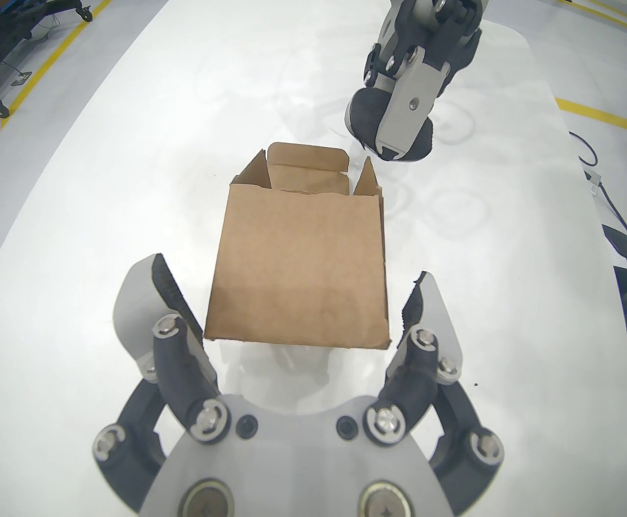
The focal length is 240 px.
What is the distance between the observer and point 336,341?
9.9cm

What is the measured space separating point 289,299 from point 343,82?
299mm

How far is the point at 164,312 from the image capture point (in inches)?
3.14

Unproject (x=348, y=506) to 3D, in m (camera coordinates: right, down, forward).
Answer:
(0.010, 0.049, 0.044)

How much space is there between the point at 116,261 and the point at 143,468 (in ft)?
0.607

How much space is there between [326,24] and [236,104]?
0.209 m

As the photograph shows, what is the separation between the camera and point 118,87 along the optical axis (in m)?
0.266

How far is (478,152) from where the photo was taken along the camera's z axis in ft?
0.814

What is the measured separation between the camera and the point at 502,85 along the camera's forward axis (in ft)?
0.961

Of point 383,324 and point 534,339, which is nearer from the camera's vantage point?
point 383,324

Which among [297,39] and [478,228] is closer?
[478,228]

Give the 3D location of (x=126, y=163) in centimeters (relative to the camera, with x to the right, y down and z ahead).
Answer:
(-17.5, -9.9, 22.8)

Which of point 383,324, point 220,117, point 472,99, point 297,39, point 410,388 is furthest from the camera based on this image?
point 297,39

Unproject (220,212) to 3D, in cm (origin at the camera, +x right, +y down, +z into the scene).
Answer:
(-7.2, -4.6, 21.2)

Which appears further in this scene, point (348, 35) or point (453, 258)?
point (348, 35)

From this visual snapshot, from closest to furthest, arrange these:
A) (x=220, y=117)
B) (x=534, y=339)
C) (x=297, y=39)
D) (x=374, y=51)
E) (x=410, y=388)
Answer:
1. (x=410, y=388)
2. (x=374, y=51)
3. (x=534, y=339)
4. (x=220, y=117)
5. (x=297, y=39)

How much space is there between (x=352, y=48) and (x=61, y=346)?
1.491 feet

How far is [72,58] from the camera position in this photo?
127.7 cm

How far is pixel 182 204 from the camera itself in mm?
214

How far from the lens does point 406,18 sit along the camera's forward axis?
0.113 m

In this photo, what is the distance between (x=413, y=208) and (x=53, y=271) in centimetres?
32.6

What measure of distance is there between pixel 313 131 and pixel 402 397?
25.6 cm

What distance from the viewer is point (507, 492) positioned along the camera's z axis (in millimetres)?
143
